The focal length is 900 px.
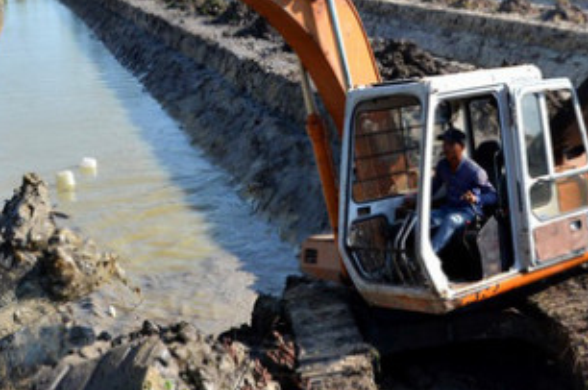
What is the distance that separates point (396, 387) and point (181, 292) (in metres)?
4.10

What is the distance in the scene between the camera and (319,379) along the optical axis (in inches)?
228

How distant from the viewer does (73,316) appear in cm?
871

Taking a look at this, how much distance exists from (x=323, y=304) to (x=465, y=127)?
5.45ft

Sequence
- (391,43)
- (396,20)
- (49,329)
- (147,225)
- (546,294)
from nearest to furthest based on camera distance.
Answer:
1. (546,294)
2. (49,329)
3. (147,225)
4. (391,43)
5. (396,20)

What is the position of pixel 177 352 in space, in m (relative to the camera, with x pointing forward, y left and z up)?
(5.55, 0.69, -0.94)

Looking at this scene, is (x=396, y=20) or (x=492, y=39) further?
(x=396, y=20)

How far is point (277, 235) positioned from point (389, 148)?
225 inches

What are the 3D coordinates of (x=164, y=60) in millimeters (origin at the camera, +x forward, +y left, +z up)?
(26995, 3841, 4015)

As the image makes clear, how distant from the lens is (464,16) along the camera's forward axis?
1007 inches

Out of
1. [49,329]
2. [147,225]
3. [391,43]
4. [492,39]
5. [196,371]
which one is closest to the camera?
[196,371]

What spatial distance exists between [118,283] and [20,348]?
212cm

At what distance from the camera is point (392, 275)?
6.00 meters

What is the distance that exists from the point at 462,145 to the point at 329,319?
4.95 feet

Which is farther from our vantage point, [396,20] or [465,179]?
[396,20]

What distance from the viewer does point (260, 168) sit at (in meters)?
14.3

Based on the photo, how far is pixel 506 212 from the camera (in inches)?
236

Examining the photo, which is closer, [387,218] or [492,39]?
[387,218]

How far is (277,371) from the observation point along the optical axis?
20.1 ft

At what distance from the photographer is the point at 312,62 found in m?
6.72

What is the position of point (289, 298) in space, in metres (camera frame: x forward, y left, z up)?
(6.70, 0.03, -0.76)

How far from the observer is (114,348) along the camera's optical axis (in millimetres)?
5819

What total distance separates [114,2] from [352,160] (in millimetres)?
39132
